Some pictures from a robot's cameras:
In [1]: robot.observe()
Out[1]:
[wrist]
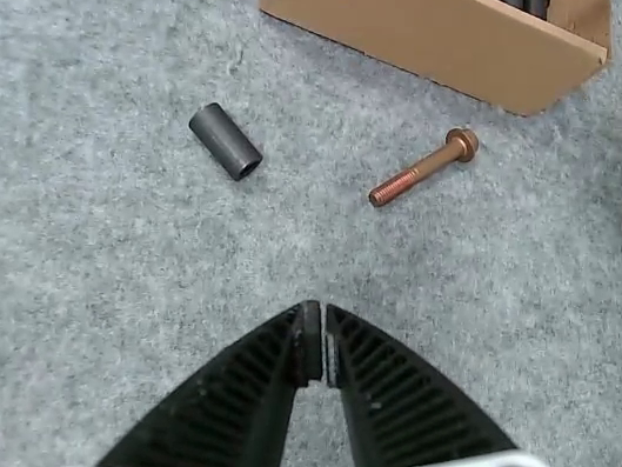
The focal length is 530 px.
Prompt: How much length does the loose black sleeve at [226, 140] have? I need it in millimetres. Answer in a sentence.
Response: In real life, the loose black sleeve at [226, 140] is about 37 mm long.

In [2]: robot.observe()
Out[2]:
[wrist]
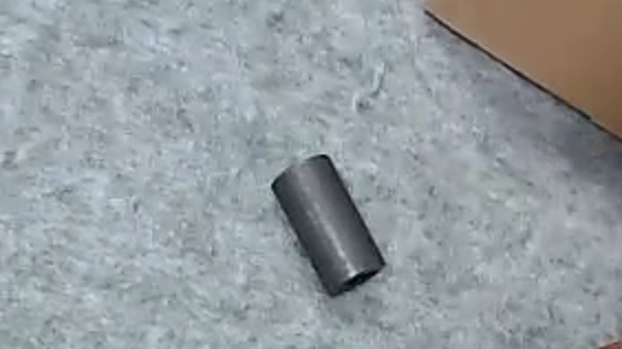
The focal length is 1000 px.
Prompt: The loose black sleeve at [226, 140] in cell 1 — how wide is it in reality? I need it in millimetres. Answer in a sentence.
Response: Measured across, the loose black sleeve at [226, 140] in cell 1 comes to 17 mm.

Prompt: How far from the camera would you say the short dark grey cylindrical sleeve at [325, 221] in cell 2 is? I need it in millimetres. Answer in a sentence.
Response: Seen from the camera, the short dark grey cylindrical sleeve at [325, 221] in cell 2 lies at a depth of 253 mm.

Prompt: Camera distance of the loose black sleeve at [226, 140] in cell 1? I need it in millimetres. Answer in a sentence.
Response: The picture puts the loose black sleeve at [226, 140] in cell 1 at a depth of 244 mm.

